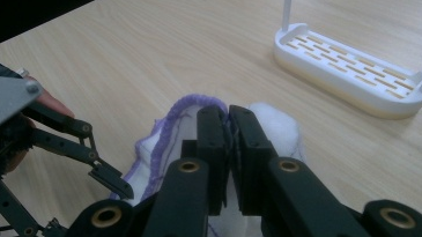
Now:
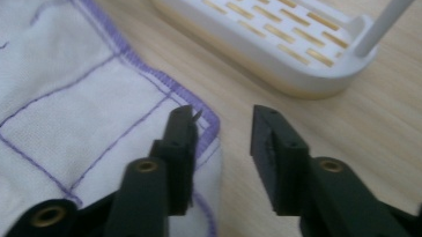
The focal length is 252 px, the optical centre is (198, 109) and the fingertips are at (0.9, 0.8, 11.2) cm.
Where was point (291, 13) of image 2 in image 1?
[372, 69]
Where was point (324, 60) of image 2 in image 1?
[398, 96]
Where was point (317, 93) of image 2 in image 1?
[395, 113]
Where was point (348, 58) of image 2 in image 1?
[415, 94]
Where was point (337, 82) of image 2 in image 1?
[409, 106]
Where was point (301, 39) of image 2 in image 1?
[380, 84]
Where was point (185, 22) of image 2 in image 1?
[301, 73]
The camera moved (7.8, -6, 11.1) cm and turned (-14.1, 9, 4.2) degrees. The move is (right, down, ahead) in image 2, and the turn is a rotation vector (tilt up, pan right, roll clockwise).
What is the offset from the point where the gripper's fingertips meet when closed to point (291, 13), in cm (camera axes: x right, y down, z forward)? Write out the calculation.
Match in image 1: (372, 69)
Lens distortion: small
Without the rotation = (372, 69) rotated by (14.1, -9, -4.2) degrees = (324, -3)
Parallax in x = 324 − 291 = 33 px
Pixels from centre = 324 − 198 = 126 px
Depth = (focal length × move right − pixels from centre × move ahead) / parallax = (252 × 7.8 − 126 × 11.1) / 33 = (1965.6 − 1398.6) / 33 = 567 / 33 = 17.2 cm
Right of the camera = (x − centre x) × depth / focal length = (291 − 198) × 17.2 / 252 = 6.3 cm
Down from the camera = (y − centre y) × depth / focal length = (13 − 109) × 17.2 / 252 = -6.6 cm
From the fingertips = (right, down, depth) − fingertips = (6.3, -6.6, 17.2) − (0.9, 0.8, 11.2) = (5.4, -7.4, 6.0) cm
Between the fingers? no
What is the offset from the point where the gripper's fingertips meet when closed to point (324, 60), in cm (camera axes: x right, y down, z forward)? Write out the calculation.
Match in image 1: (398, 96)
Lens distortion: small
Without the rotation = (398, 96) rotated by (14.1, -9, -4.2) degrees = (344, 24)
Parallax in y = 24 − 60 = -36 px
Pixels from centre = 24 − 109 = -85 px
Depth = (focal length × move down − pixels from centre × move ahead) / parallax = (252 × (-6) − (-85) × 11.1) / (-36) = (-1512 − (-943.5)) / (-36) = -568.5 / (-36) = 15.8 cm
Right of the camera = (x − centre x) × depth / focal length = (324 − 198) × 15.8 / 252 = 7.9 cm
Down from the camera = (y − centre y) × depth / focal length = (60 − 109) × 15.8 / 252 = -3.1 cm
From the fingertips = (right, down, depth) − fingertips = (7.9, -3.1, 15.8) − (0.9, 0.8, 11.2) = (7.0, -3.9, 4.6) cm
Between the fingers? no
